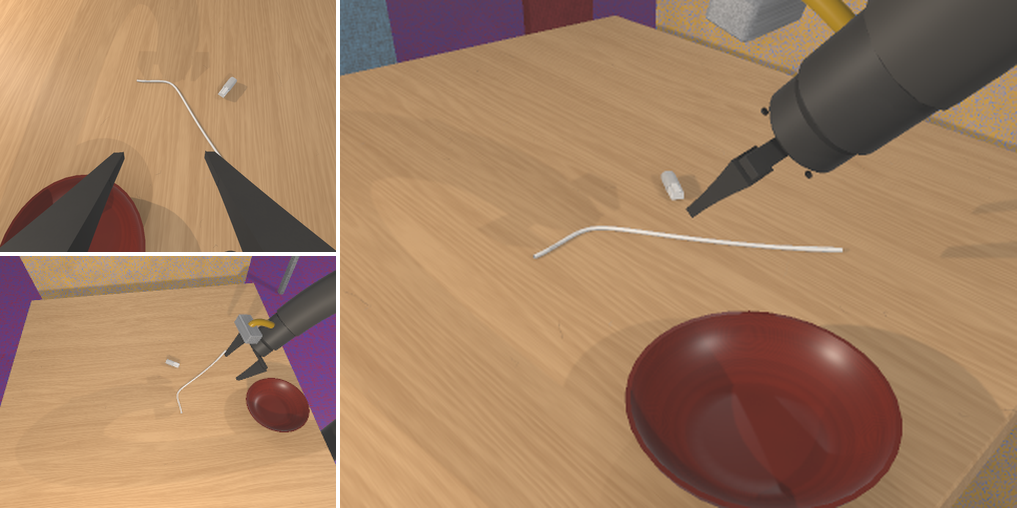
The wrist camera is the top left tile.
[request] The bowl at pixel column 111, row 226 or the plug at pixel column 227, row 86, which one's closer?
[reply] The bowl.
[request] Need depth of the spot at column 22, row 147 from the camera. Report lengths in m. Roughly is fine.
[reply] 0.20 m.
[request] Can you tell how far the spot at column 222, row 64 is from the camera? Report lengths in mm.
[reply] 250 mm.
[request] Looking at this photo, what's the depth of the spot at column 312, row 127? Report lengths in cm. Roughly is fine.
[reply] 22 cm.
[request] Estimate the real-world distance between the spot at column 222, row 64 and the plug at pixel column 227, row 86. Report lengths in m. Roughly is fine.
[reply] 0.06 m.
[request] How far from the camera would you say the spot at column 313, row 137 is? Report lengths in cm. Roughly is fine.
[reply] 21 cm.
